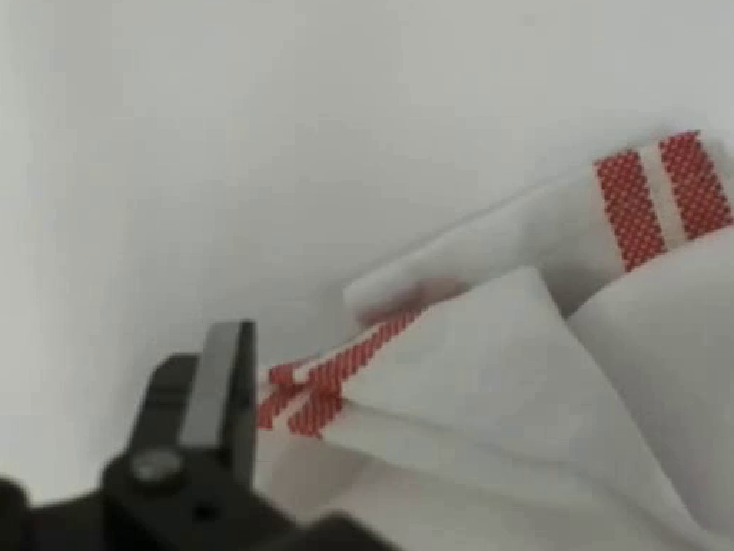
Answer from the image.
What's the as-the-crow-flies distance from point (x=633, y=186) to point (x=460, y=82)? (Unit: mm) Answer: It's about 42 millimetres.
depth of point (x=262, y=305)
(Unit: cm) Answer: Looks like 25.3 centimetres.
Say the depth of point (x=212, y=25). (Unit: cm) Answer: 22.7 centimetres.
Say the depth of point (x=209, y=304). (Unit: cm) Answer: I'd say 25.7 centimetres.
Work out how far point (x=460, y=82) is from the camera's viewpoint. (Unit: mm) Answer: Somewhere near 221 millimetres.
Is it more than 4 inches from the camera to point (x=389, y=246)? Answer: yes
